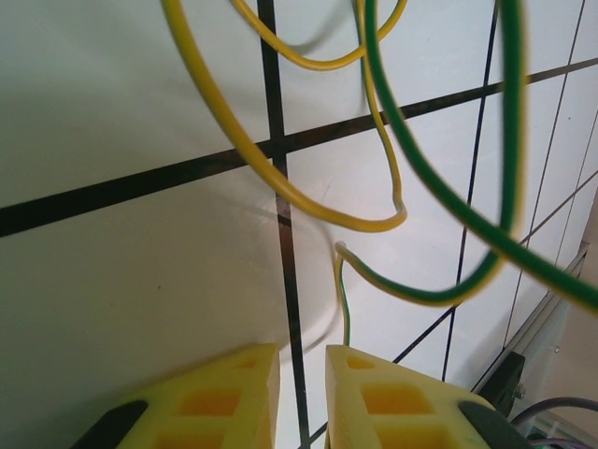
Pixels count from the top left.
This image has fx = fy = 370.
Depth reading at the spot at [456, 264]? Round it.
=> The spot at [456, 264] appears at a camera distance of 17 centimeters.
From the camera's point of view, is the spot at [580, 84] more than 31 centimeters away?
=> No.
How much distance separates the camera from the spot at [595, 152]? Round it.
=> The spot at [595, 152] has a depth from the camera of 31 centimeters.
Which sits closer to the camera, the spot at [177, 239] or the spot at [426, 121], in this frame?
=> Looking at the spot at [177, 239] and the spot at [426, 121], the camera sits closer to the spot at [177, 239].
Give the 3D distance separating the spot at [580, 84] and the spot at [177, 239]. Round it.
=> The 3D distance between the spot at [580, 84] and the spot at [177, 239] comes to 26 centimeters.
